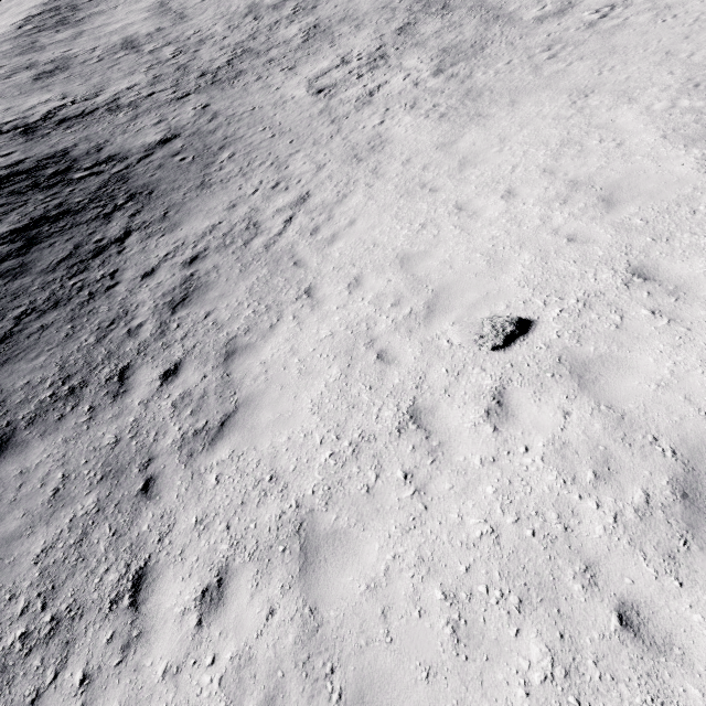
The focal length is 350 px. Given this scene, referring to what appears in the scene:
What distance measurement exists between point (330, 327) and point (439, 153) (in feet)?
24.3

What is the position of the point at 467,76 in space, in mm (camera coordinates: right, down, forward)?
(4766, -11534, 14734)

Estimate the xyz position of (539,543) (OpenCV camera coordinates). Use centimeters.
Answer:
(191, 195, 361)

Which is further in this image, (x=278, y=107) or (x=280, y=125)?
(x=278, y=107)

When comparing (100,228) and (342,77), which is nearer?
(100,228)

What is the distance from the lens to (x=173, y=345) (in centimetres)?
743

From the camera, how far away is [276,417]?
568cm

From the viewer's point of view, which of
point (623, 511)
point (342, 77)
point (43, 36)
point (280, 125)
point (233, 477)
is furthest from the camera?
point (43, 36)

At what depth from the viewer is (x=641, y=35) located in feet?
38.6

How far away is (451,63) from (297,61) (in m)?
11.4

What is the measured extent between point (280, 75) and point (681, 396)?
1003 inches

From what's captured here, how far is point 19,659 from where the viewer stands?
13.1ft

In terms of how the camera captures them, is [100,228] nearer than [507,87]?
Yes

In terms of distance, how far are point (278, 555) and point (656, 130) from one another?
11.2 meters

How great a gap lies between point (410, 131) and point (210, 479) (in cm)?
1297

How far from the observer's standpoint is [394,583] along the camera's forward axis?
3746 mm

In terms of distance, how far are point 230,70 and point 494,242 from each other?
25.2 meters

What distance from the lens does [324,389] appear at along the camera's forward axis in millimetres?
5828

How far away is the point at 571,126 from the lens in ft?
30.5

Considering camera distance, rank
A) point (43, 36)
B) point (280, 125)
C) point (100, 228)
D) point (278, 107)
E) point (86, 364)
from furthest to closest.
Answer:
point (43, 36) → point (278, 107) → point (280, 125) → point (100, 228) → point (86, 364)

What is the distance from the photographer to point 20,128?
19125mm

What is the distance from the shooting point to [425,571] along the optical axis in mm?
3732

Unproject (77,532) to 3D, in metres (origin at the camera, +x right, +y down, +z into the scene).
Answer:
(-3.85, 2.51, 4.93)
